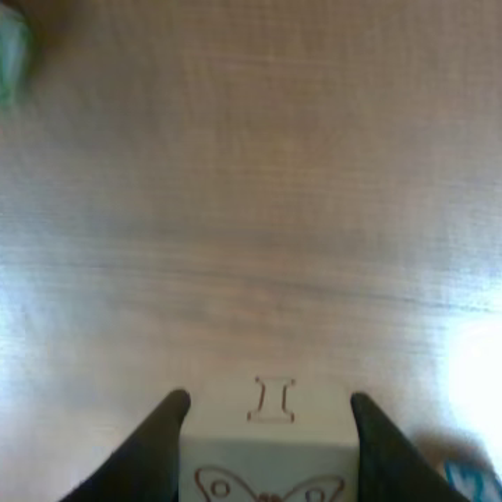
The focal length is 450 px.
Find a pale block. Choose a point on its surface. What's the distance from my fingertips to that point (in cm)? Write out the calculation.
Where the fingertips would meet: pixel (265, 415), depth: about 9.5 cm
Pale block: pixel (268, 431), depth: about 7.4 cm
Ahead = object depth - fingertip depth = 7.4 - 9.5 = -2.1 cm
Right of the fingertips: about 0.1 cm
Down from the fingertips: about -0.5 cm
Total distance = sqrt(ahead^2 + right^2 + down^2) = sqrt((-2.1)^2 + 0.1^2 + (-0.5)^2) = 2.2 cm
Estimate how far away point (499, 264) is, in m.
0.17
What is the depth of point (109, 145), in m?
0.17
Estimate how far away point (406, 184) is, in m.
0.17
